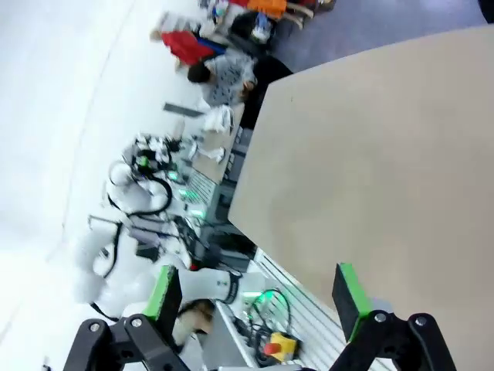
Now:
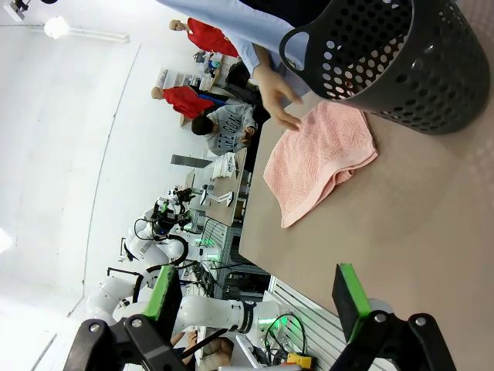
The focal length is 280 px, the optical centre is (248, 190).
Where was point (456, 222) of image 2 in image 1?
[481, 254]
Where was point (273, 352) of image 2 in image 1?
[256, 327]
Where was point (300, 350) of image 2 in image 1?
[284, 329]
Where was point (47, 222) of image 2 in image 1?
[31, 163]
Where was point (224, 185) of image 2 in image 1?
[215, 139]
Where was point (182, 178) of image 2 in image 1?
[171, 125]
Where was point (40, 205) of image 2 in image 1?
[25, 145]
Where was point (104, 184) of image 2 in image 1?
[91, 126]
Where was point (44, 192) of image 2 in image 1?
[29, 132]
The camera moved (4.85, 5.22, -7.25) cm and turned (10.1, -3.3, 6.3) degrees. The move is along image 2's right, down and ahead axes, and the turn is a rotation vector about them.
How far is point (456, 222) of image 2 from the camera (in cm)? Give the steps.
In image 1: (481, 254)
Lens distortion: too large to triangulate
Depth by eye ~ 31.5 cm
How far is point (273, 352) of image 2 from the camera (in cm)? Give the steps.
In image 1: (256, 327)
Lens distortion: too large to triangulate
Depth by eye ~ 93.3 cm
